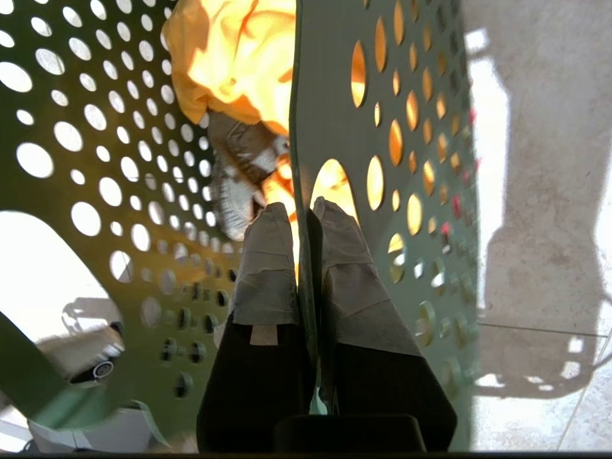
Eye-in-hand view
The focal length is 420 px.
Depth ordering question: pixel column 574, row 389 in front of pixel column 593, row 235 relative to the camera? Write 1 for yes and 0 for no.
0

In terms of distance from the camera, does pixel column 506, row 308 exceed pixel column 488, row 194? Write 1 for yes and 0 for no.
1

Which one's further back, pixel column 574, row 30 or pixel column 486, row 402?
pixel column 486, row 402

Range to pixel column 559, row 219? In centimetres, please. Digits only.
49.0

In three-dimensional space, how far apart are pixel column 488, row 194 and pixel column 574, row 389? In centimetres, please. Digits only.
34.7

